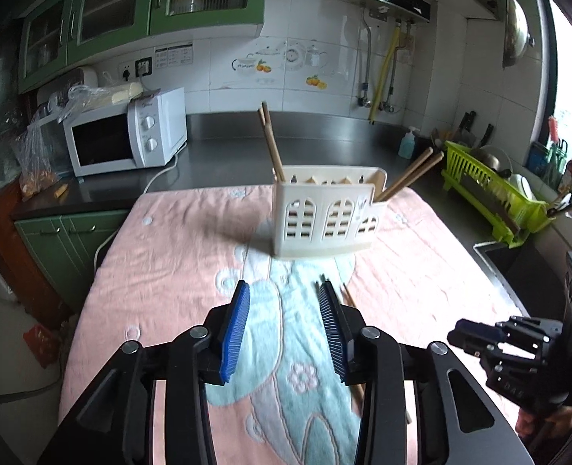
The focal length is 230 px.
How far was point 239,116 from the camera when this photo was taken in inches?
37.35

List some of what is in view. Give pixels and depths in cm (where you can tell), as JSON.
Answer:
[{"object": "white microwave", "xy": [127, 133], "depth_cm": 58.6}, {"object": "loose chopstick", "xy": [349, 298], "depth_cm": 34.3}, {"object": "green dish rack", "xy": [492, 188]}, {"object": "pink towel", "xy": [168, 256], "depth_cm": 37.8}, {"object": "steel counter", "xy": [226, 150], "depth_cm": 84.5}, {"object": "white plastic utensil holder", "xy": [326, 211], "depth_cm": 34.7}]

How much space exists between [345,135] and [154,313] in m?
1.101

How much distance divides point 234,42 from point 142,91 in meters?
0.449

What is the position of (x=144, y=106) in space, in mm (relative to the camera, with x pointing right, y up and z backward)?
(-435, 383, -547)

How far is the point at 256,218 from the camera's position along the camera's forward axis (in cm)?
48.9

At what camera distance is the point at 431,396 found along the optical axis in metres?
0.048

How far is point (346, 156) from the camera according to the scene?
2.906ft

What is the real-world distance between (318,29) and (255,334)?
1135 millimetres

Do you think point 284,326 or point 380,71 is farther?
point 380,71

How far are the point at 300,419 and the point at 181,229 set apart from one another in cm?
39.2

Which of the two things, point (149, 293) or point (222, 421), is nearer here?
point (222, 421)

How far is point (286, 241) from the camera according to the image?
0.379 meters

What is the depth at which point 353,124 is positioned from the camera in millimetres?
1042

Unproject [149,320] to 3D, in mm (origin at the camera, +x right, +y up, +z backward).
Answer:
(-194, -126, -278)

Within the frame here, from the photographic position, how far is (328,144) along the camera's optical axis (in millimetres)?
1001

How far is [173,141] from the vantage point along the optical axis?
737 millimetres
